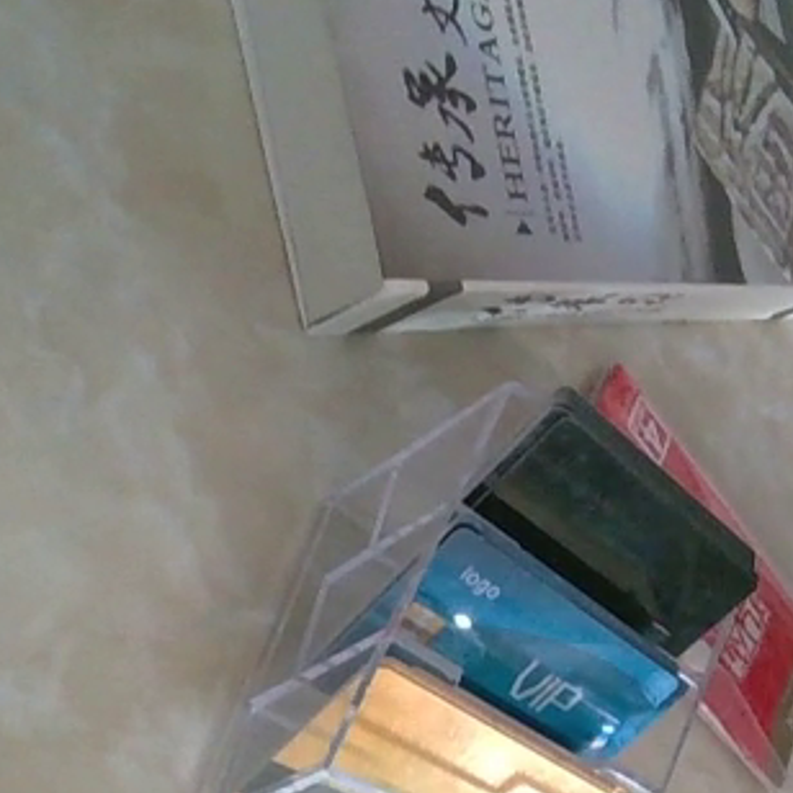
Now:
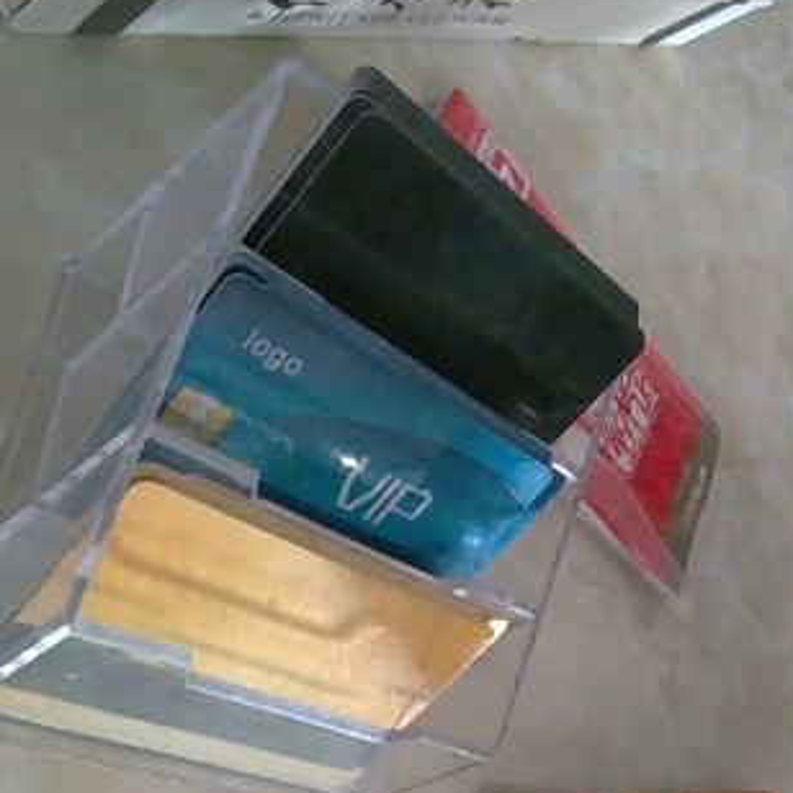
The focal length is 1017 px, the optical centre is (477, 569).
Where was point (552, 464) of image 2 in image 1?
[678, 674]
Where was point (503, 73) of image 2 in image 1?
[655, 347]
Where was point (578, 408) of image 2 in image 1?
[701, 629]
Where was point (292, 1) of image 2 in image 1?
[502, 310]
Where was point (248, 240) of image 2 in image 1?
[468, 501]
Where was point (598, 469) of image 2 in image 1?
[716, 675]
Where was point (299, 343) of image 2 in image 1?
[500, 577]
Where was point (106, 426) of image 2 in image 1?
[355, 625]
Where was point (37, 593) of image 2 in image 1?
[290, 743]
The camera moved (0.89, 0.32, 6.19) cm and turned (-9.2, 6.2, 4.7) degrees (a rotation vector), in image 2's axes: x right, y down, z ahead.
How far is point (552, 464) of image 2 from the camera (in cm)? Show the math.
In image 1: (678, 674)
Lens distortion: small
Corrected for the turn = (678, 674) rotated by (9.2, -6.2, -4.7) degrees = (566, 498)
Shift in y = 498 - 464 = 34 px
Pixels from centre = 498 - 569 = -71 px
Depth = (focal length × move down - pixels from centre × move ahead) / shift = (1017 × 0.32 - (-71) × 6.19) / 34 = (325.44 - (-439.49)) / 34 = 764.93 / 34 = 22.5 cm
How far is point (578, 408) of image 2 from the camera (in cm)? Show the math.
In image 1: (701, 629)
Lens distortion: small
Corrected for the turn = (701, 629) rotated by (9.2, -6.2, -4.7) degrees = (586, 452)
Shift in y = 452 - 408 = 44 px
Pixels from centre = 452 - 569 = -117 px
Depth = (focal length × move down - pixels from centre × move ahead) / shift = (1017 × 0.32 - (-117) × 6.19) / 44 = (325.44 - (-724.23)) / 44 = 1049.67 / 44 = 23.9 cm
